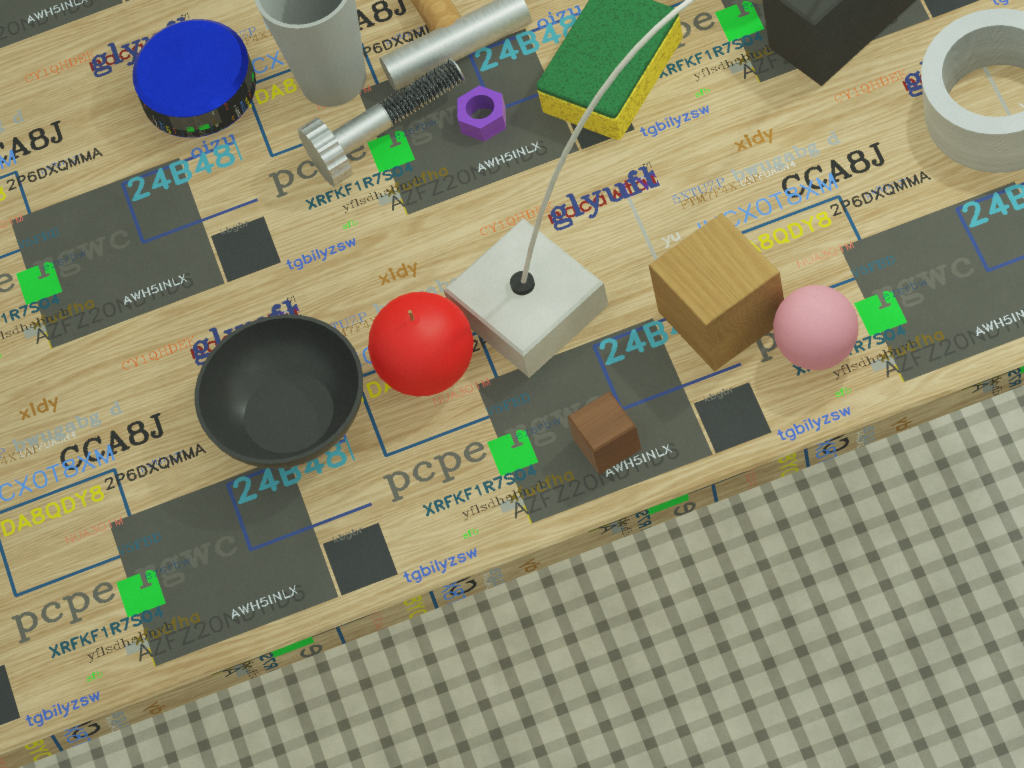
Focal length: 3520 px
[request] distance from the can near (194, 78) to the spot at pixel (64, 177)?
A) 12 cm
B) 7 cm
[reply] A
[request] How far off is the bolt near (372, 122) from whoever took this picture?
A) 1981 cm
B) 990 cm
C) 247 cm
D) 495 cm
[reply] C
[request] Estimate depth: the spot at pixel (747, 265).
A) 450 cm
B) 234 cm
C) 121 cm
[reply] B
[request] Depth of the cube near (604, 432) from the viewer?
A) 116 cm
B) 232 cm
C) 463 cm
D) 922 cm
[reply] B
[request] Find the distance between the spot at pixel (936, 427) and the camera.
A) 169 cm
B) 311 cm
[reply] B
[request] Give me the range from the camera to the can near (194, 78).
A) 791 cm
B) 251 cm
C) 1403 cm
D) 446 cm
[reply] B
